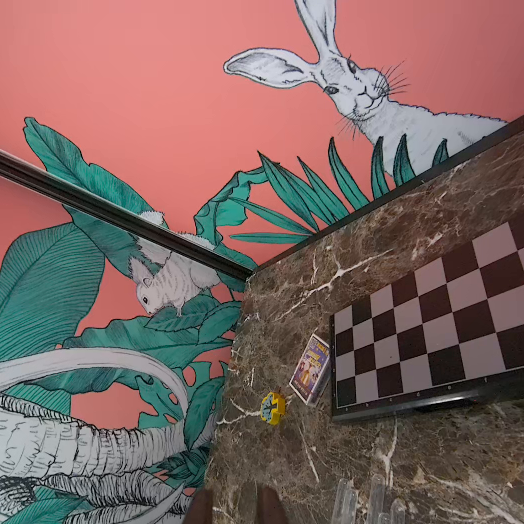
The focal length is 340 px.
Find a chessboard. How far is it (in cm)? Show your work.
Position in the image: (512, 319)
Endpoints: (469, 241), (496, 398)
Span in pixels = sqrt((496 - 469)**2 + (398 - 241)**2) = 159 px
Real span ~ 14.4 cm
Distance from the camera = focal length * real span / span in pixels = 340 * 14.4 / 159 = 30.8 cm
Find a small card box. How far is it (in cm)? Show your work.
Position in the image: (312, 373)
Endpoints: (300, 399), (325, 342)
Span in pixels = sqrt((325 - 300)**2 + (399 - 342)**2) = 62 px
Real span ~ 8.9 cm
Distance from the camera = focal length * real span / span in pixels = 340 * 8.9 / 62 = 48.8 cm
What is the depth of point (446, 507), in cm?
31.0
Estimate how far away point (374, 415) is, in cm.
38.1
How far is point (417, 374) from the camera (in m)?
0.346
